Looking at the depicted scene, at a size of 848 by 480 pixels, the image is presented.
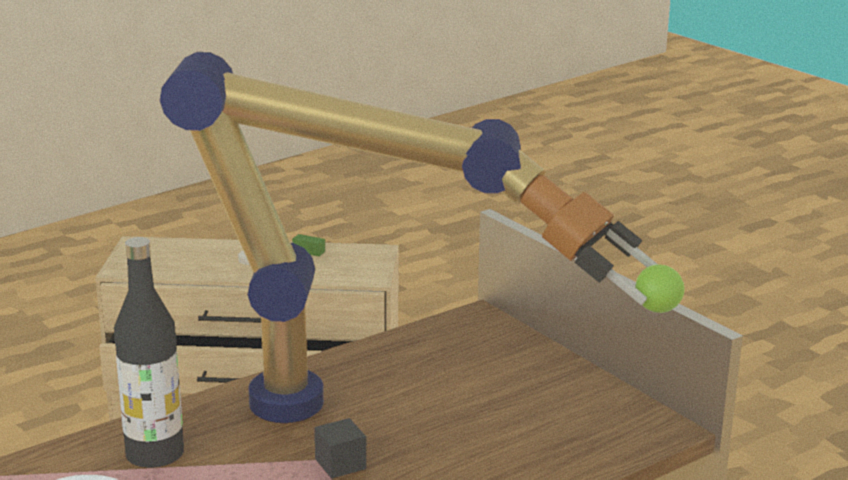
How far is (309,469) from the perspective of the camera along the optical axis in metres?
1.76

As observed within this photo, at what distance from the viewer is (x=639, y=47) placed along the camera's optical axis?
630.1cm

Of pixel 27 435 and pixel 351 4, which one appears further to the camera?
pixel 351 4

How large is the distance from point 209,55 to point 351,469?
1.830 feet

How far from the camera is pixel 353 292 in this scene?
2739mm

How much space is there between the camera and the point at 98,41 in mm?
4416

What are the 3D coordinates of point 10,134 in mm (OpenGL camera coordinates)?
(-1304, 333, -4309)

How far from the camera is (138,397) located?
171.6cm

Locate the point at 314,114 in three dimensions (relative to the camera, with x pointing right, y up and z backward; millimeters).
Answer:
(-140, 160, -1747)

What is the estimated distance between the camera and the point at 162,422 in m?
1.74

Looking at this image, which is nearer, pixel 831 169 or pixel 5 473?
pixel 5 473

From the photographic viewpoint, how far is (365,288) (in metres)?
2.74

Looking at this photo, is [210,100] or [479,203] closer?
[210,100]

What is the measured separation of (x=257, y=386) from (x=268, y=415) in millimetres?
48

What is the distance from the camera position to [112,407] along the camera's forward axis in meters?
2.88

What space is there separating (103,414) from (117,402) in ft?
1.85

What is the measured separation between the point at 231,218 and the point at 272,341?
7.14 inches

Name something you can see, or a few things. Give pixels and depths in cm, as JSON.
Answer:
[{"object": "block", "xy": [340, 448], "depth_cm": 172.6}]
